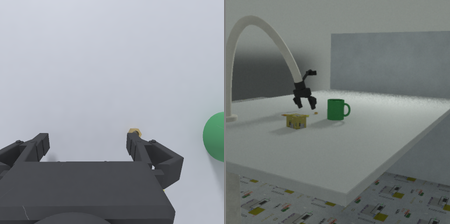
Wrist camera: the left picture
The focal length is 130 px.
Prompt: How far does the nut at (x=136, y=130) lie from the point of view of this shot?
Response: 19.0 centimetres

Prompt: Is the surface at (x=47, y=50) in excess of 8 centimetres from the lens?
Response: yep

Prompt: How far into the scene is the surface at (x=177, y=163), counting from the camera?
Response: 11.5 centimetres

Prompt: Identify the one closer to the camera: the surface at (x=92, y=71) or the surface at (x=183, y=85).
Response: the surface at (x=92, y=71)

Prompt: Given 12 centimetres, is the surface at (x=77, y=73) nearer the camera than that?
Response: nope

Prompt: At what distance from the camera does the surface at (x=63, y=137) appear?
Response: 17.5 centimetres

